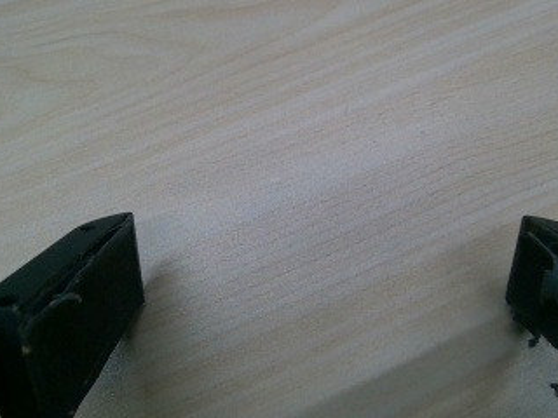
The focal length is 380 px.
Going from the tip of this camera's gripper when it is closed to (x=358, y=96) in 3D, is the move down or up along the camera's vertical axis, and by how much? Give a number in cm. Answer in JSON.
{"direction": "up", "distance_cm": 4.5}

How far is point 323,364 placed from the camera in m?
0.090

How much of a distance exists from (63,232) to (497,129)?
0.136 metres

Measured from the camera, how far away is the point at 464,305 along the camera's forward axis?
9.5cm

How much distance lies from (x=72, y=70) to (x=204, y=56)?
47 millimetres

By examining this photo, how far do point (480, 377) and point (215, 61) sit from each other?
125 millimetres

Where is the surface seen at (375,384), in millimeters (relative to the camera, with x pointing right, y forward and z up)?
(23, 88, -41)

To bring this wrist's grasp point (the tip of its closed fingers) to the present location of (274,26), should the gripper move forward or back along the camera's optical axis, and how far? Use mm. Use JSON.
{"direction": "forward", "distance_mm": 29}

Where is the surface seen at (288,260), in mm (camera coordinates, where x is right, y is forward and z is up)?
(3, 102, -14)

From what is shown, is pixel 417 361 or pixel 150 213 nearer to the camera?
pixel 417 361

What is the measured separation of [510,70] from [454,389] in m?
0.108

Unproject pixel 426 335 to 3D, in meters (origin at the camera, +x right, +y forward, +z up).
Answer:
(0.036, 0.092, -0.031)

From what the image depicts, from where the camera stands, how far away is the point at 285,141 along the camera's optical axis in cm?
11.9

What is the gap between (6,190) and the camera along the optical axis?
0.116 meters

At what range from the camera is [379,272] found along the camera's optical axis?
100 millimetres

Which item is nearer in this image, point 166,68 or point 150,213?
point 150,213

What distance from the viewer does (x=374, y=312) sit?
0.095m

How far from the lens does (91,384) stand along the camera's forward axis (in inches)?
2.78

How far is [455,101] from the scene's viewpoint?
0.406 feet

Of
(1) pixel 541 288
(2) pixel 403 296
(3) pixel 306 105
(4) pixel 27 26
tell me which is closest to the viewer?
(1) pixel 541 288

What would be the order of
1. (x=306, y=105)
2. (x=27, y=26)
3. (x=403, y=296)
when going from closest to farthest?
(x=403, y=296), (x=306, y=105), (x=27, y=26)

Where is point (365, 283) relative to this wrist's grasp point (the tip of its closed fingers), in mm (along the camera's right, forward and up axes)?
(10, -15, -12)

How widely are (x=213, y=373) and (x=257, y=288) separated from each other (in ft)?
0.075

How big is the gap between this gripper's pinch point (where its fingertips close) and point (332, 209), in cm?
0.9

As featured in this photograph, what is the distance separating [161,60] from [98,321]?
99 mm

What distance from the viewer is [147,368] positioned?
0.093 metres
